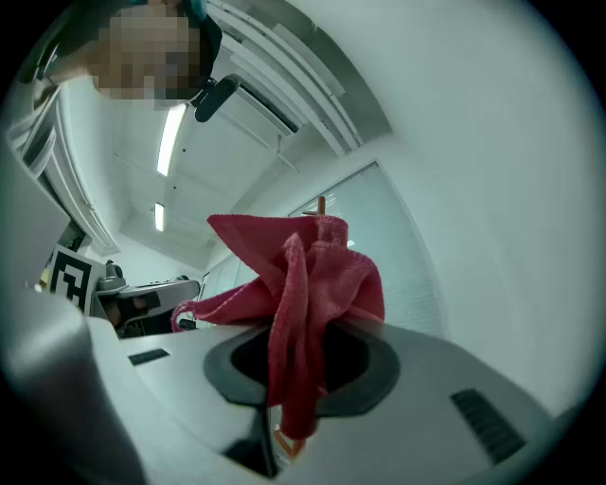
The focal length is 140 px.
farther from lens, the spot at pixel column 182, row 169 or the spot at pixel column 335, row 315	The spot at pixel column 182, row 169
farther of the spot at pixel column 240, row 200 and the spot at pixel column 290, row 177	The spot at pixel column 240, row 200
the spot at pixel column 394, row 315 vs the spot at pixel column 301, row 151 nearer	The spot at pixel column 394, row 315
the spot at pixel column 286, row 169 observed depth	2.04 metres
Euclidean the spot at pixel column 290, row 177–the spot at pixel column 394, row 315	1.95 metres
